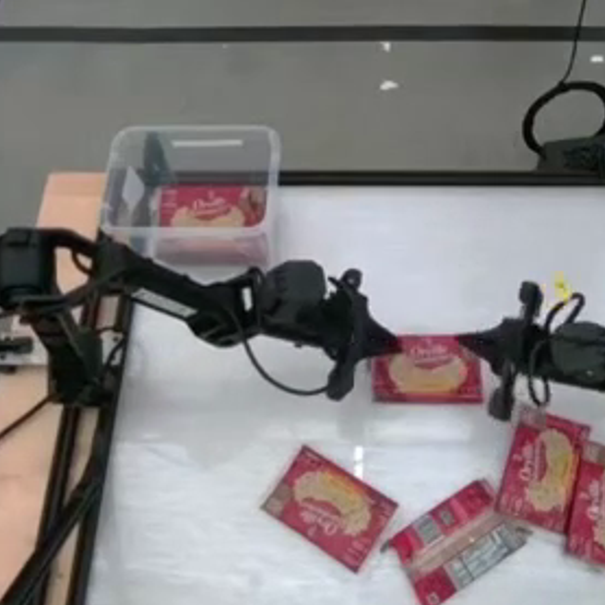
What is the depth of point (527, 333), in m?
0.836
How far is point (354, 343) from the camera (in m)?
0.933
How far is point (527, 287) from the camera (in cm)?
90.6
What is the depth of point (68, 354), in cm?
87.1
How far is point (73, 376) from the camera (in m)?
0.899
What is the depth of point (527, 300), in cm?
89.9
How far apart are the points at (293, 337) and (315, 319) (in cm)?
3.9
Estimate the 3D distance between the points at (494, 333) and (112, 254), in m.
0.475
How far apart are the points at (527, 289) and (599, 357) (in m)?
0.161
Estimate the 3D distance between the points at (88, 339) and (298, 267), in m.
0.305
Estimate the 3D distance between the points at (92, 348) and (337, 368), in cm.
32.2
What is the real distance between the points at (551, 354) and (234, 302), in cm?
40.2
